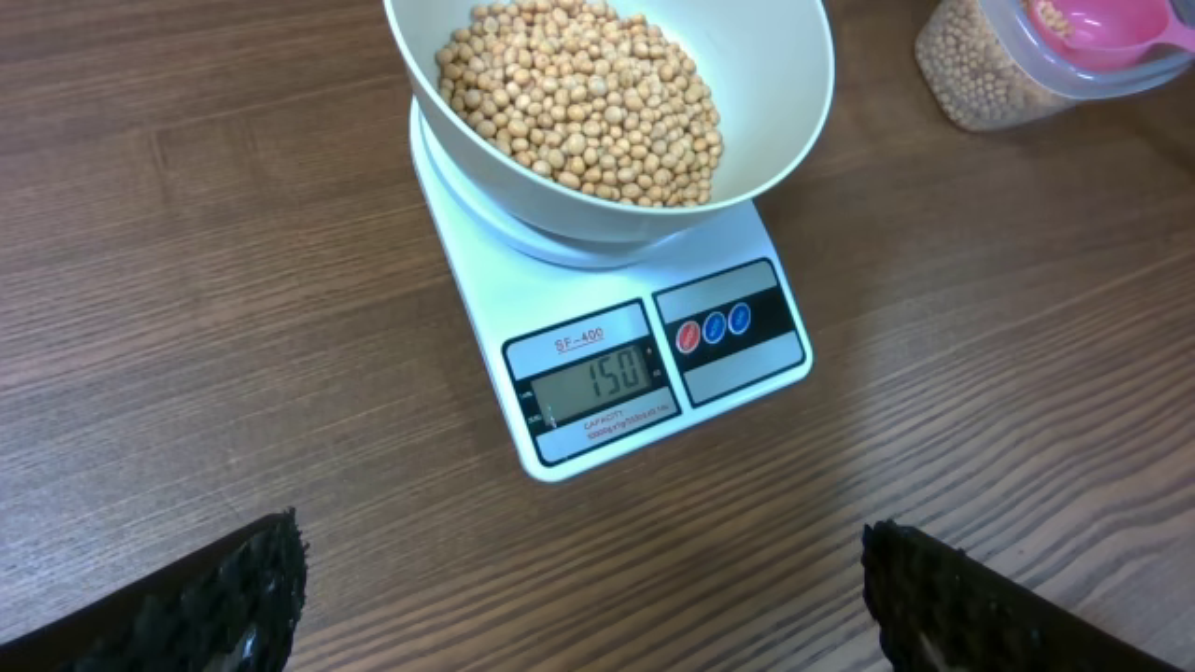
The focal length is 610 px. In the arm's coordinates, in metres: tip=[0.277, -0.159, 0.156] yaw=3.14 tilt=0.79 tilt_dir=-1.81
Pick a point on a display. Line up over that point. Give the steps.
Display: at (607, 376)
Where the gripper would land: (500, 537)
Offset right in the picture: about 0.041 m
Offset up in the picture: about 0.067 m
Picture right, in the arm's axes = (cos(yaw), sin(yaw)) = (cos(3.14), sin(3.14)) = (-1.000, 0.002)
Picture up, in the arm's axes = (-sin(yaw), cos(yaw)) = (-0.002, -1.000)
Move = offset right * picture right + offset up * picture up = 0.041 * (-1.000, 0.002) + 0.067 * (-0.002, -1.000) = (-0.041, -0.067) m
Target = tip + move = (0.277, -0.159) + (-0.041, -0.067) = (0.236, -0.226) m
Length of the move = sqrt((-0.041)^2 + (-0.067)^2) = 0.079 m
Lined up before the move (within 0.02 m)? 0.079 >= 0.02, so no
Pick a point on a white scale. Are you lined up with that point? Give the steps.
White scale: at (641, 336)
Where the gripper would land: (500, 537)
Offset right in the picture: about 0.055 m
Offset up in the picture: about 0.086 m
Picture right, in the arm's axes = (cos(yaw), sin(yaw)) = (cos(3.14), sin(3.14)) = (-1.000, 0.002)
Picture up, in the arm's axes = (-sin(yaw), cos(yaw)) = (-0.002, -1.000)
Move = offset right * picture right + offset up * picture up = 0.055 * (-1.000, 0.002) + 0.086 * (-0.002, -1.000) = (-0.055, -0.086) m
Target = tip + move = (0.277, -0.159) + (-0.055, -0.086) = (0.222, -0.245) m
Length of the move = sqrt((-0.055)^2 + (-0.086)^2) = 0.102 m
Lined up (within 0.02 m)? 0.102 >= 0.02, so no
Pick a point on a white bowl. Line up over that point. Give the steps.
White bowl: at (757, 43)
Where the gripper would land: (500, 537)
Offset right in the picture: about 0.092 m
Offset up in the picture: about 0.206 m
Picture right, in the arm's axes = (cos(yaw), sin(yaw)) = (cos(3.14), sin(3.14)) = (-1.000, 0.002)
Picture up, in the arm's axes = (-sin(yaw), cos(yaw)) = (-0.002, -1.000)
Move = offset right * picture right + offset up * picture up = 0.092 * (-1.000, 0.002) + 0.206 * (-0.002, -1.000) = (-0.092, -0.206) m
Target = tip + move = (0.277, -0.159) + (-0.092, -0.206) = (0.185, -0.365) m
Length of the move = sqrt((-0.092)^2 + (-0.206)^2) = 0.226 m
Lined up before the move (within 0.02 m)? 0.226 >= 0.02, so no
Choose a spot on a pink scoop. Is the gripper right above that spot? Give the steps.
Pink scoop: at (1106, 47)
Where the gripper would land: (500, 537)
Offset right in the picture: about 0.317 m
Offset up in the picture: about 0.265 m
Picture right, in the arm's axes = (cos(yaw), sin(yaw)) = (cos(3.14), sin(3.14)) = (-1.000, 0.002)
Picture up, in the arm's axes = (-sin(yaw), cos(yaw)) = (-0.002, -1.000)
Move = offset right * picture right + offset up * picture up = 0.317 * (-1.000, 0.002) + 0.265 * (-0.002, -1.000) = (-0.318, -0.264) m
Target = tip + move = (0.277, -0.159) + (-0.318, -0.264) = (-0.041, -0.423) m
Length of the move = sqrt((-0.318)^2 + (-0.264)^2) = 0.413 m
Lined up (within 0.02 m)? 0.413 >= 0.02, so no
